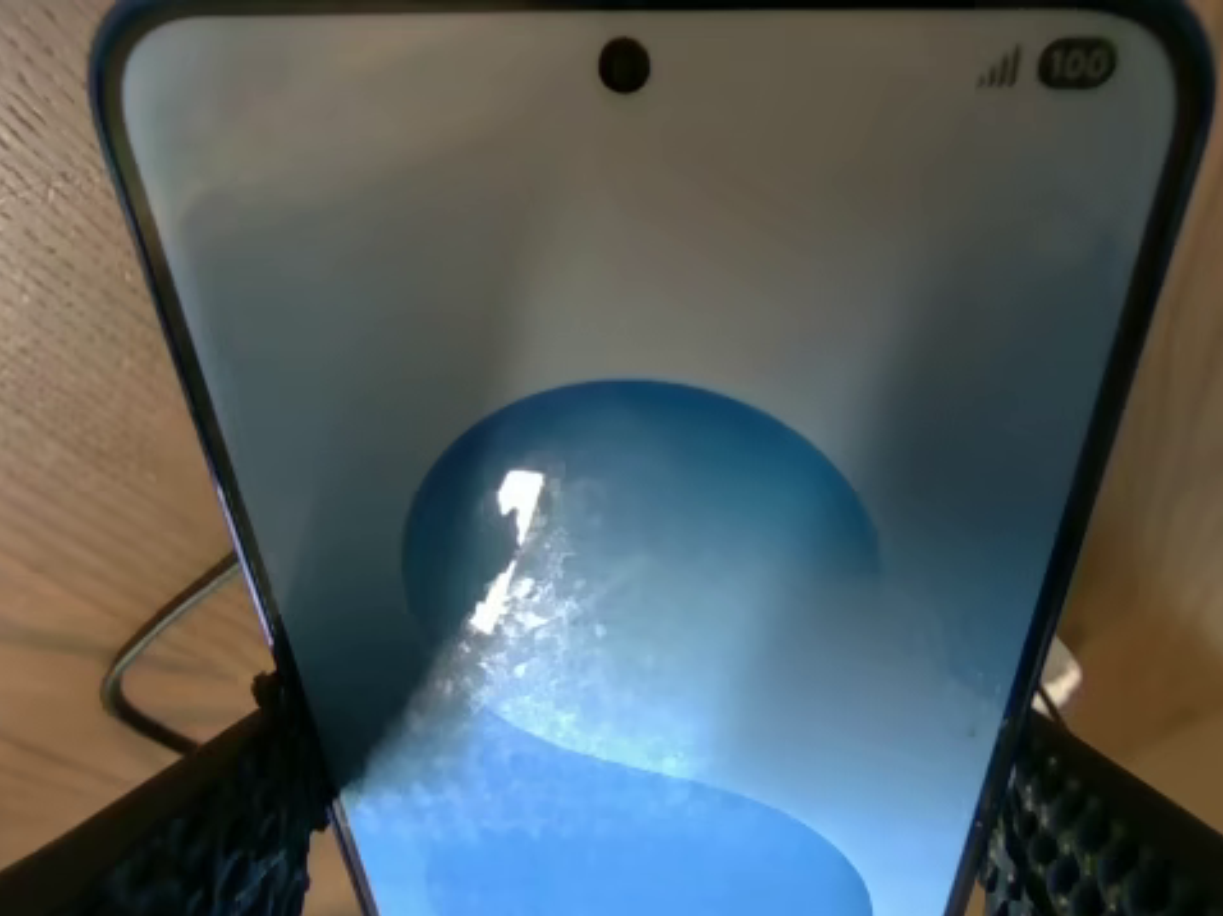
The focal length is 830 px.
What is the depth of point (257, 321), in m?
0.067
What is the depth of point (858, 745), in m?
0.084
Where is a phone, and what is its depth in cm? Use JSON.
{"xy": [656, 292], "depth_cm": 6.4}
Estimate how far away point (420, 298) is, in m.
0.065
